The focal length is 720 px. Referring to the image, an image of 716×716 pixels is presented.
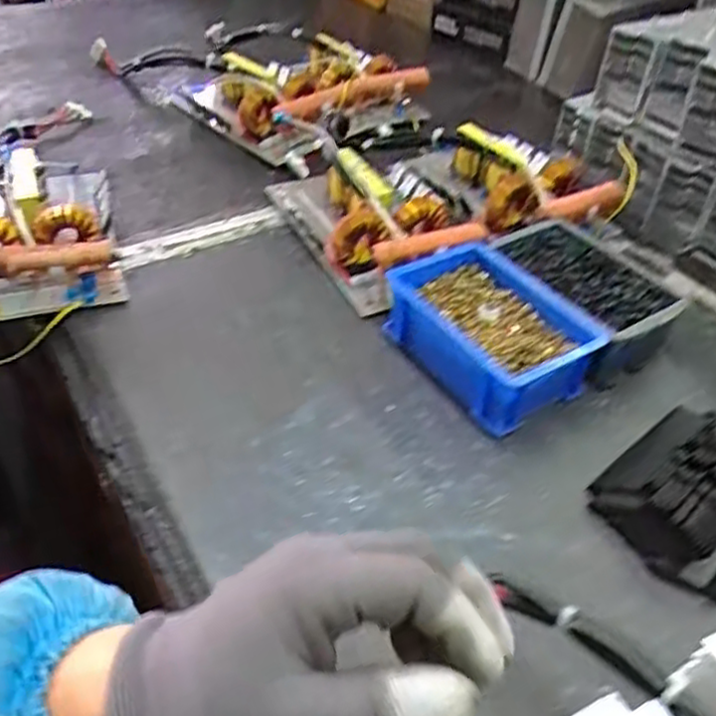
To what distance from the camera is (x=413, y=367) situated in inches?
21.93

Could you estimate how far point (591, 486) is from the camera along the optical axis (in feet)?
1.558

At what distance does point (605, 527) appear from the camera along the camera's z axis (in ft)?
1.490

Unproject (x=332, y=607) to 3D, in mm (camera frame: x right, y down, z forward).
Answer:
(-9, 84, 242)

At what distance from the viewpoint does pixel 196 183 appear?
2.485 ft

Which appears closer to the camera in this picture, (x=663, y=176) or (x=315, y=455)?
(x=315, y=455)

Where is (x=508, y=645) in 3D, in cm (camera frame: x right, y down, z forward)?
(5.5, 10.5, 26.2)

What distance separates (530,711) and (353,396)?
23.8 centimetres

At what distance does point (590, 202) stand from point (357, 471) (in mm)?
370

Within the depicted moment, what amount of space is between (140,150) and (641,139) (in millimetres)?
526

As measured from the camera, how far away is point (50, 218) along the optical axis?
574 mm

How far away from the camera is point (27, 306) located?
552 millimetres

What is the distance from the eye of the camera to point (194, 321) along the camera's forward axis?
1.869ft

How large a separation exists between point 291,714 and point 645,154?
67.2cm

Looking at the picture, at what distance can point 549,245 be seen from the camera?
2.030 ft

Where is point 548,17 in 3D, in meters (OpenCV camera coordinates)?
(0.271, -0.485, 1.022)

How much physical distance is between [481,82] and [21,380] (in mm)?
853

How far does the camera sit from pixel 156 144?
0.768 meters

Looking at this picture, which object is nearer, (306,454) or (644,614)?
(644,614)

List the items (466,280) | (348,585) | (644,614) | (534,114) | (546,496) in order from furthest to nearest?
(534,114)
(466,280)
(546,496)
(644,614)
(348,585)

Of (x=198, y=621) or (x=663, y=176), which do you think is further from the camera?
(x=663, y=176)

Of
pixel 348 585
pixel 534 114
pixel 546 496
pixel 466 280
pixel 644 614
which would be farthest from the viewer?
pixel 534 114

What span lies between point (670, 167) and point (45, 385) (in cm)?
63.6
